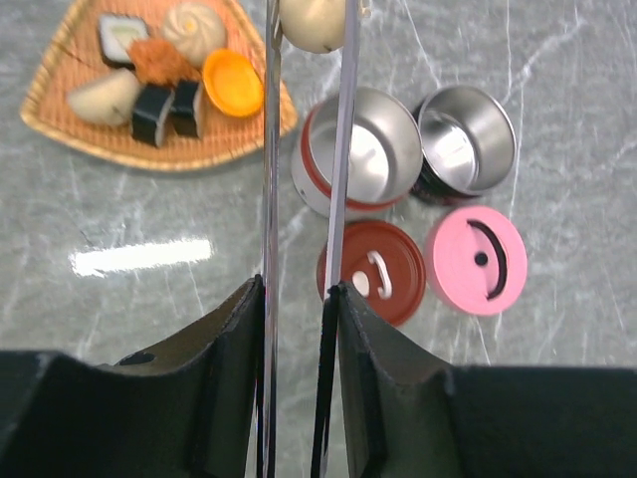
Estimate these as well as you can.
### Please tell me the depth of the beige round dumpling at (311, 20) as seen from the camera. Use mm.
149 mm

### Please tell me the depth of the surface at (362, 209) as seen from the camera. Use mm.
348 mm

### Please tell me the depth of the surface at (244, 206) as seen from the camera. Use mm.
390 mm

